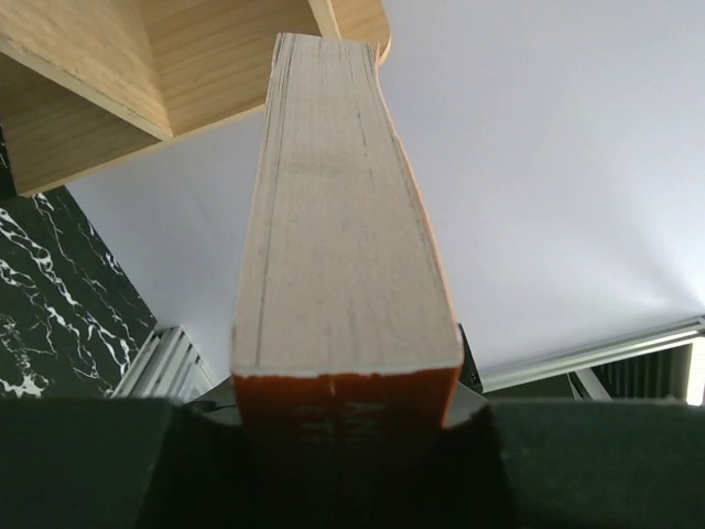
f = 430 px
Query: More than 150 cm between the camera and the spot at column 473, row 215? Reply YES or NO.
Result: NO.
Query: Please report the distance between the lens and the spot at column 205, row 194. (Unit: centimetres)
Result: 64.0 cm.
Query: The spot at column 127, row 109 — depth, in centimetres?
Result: 41.7 cm.
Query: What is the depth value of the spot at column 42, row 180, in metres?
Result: 0.513 m.
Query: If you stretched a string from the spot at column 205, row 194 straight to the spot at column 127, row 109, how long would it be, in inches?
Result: 9.0 in.
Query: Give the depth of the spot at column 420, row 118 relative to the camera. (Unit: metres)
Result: 0.593 m.
